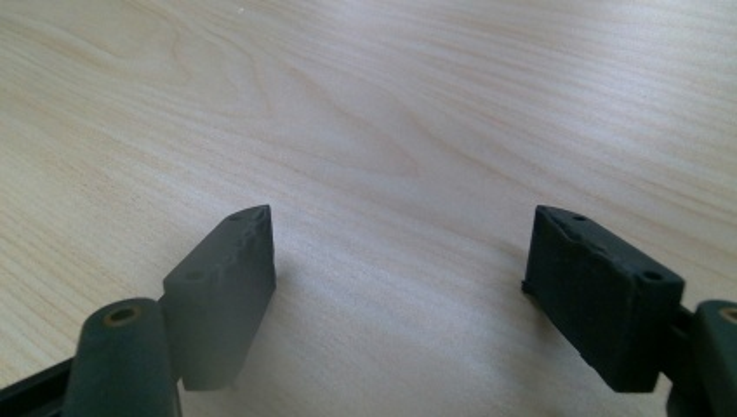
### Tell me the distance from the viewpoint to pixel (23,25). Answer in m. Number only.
0.165

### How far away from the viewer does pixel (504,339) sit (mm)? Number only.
99

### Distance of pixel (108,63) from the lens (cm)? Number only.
15.3

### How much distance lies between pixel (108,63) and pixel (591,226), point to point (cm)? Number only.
18.1

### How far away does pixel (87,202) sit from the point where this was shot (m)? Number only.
0.121

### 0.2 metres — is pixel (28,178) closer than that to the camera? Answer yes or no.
Yes

